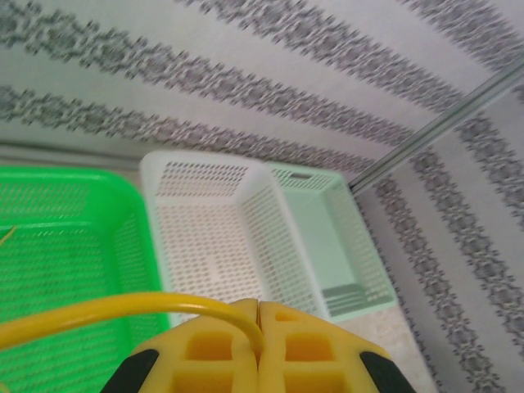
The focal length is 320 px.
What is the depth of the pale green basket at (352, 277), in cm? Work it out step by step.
Actual size ≈ 34.0 cm
Edges: (307, 167), (366, 313)
Apparent size = √((366 − 307)² + (313 − 167)²) = 157 px
Distance = focal length × actual size / apparent size = 320 × 34.0 / 157 = 69.3 cm
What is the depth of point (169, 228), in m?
0.57
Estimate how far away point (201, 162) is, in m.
0.56
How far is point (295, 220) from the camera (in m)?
0.76
